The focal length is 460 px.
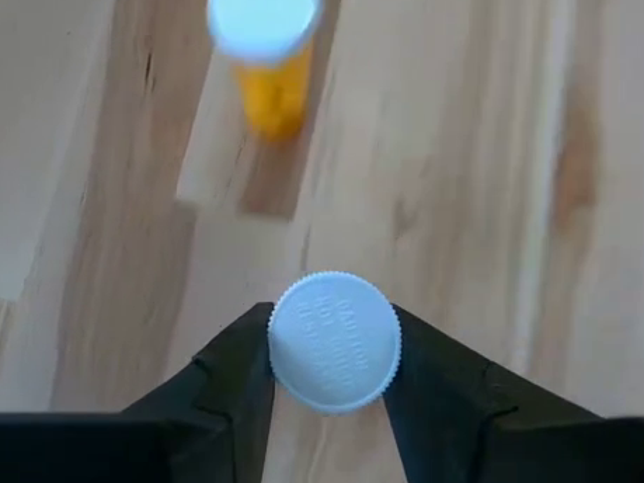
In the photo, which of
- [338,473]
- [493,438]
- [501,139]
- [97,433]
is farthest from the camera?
[501,139]

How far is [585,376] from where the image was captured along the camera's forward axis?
16.0 cm

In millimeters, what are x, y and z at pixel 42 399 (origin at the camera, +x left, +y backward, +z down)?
(97, -149, 55)

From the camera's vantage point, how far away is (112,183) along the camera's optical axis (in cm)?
16.2

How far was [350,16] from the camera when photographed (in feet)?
0.579

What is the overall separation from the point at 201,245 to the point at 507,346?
112 millimetres

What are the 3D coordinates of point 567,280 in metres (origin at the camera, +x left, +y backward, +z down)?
(-0.086, -0.165, 0.014)

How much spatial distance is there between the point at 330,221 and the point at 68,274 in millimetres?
96

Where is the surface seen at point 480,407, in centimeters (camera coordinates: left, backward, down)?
(-2.1, -6.2, 2.2)

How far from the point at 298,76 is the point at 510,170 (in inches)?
3.40

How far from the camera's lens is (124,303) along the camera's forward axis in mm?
156

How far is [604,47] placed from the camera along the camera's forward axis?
0.587ft

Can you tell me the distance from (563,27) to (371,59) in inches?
2.95

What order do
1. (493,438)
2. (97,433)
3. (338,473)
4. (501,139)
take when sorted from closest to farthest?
(97,433), (493,438), (338,473), (501,139)

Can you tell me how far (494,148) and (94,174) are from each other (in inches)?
5.80

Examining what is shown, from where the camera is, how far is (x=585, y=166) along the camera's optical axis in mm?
172

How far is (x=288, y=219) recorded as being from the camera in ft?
0.535

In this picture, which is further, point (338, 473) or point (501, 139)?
point (501, 139)

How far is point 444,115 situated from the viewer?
172mm

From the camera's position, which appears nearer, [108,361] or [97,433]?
[97,433]

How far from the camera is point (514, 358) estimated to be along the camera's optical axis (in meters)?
0.160

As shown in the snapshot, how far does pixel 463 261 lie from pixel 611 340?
57 mm

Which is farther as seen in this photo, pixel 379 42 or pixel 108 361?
pixel 379 42
